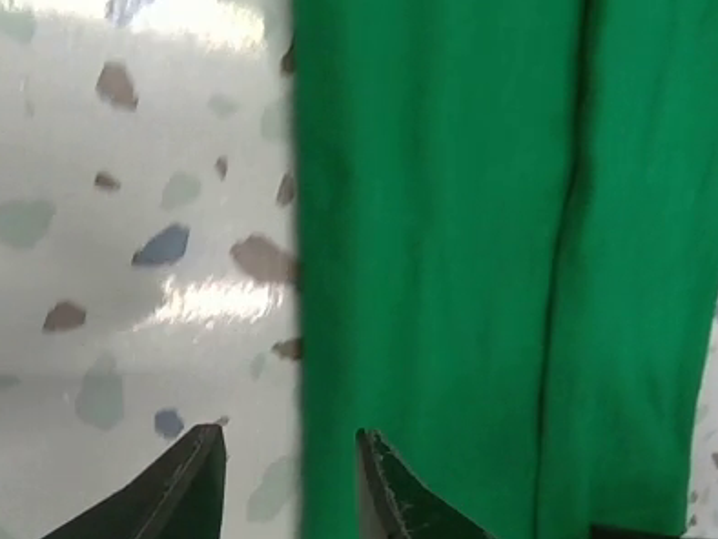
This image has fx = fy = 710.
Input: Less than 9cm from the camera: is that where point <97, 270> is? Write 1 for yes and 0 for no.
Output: 0
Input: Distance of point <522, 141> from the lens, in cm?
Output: The depth is 23.2cm.
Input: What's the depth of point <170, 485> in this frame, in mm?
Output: About 104mm.
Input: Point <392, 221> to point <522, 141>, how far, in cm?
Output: 5.5cm
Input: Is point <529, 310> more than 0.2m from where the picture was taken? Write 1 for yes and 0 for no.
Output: 1
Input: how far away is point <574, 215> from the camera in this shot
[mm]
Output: Close to 252mm.
